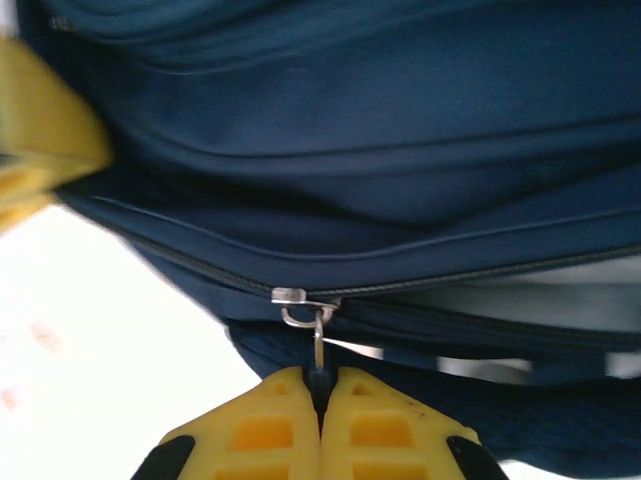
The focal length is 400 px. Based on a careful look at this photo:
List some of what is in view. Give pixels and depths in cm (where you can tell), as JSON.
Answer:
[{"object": "slider", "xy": [298, 297], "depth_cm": 10.8}, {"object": "bag", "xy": [381, 120]}]

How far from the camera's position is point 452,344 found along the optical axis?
0.409 ft

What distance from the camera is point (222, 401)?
0.560ft

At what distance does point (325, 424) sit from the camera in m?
0.068

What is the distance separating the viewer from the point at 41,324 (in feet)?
0.639

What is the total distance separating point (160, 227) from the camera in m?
0.114

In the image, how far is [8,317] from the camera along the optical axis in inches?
7.86

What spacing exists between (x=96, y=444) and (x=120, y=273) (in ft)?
0.268

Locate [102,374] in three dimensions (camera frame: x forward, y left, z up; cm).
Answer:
(18.5, 10.3, -6.2)

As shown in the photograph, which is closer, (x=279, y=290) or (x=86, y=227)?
(x=279, y=290)

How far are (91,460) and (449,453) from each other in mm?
193

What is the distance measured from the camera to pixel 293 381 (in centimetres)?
8.4

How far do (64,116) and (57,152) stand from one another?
1.3 cm

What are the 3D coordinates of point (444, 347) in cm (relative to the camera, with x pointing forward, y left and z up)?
(12.6, -4.0, -3.3)

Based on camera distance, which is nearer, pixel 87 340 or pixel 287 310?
pixel 287 310

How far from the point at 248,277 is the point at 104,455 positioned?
0.140 meters

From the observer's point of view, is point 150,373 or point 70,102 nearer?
point 70,102

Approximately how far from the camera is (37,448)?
0.191 m
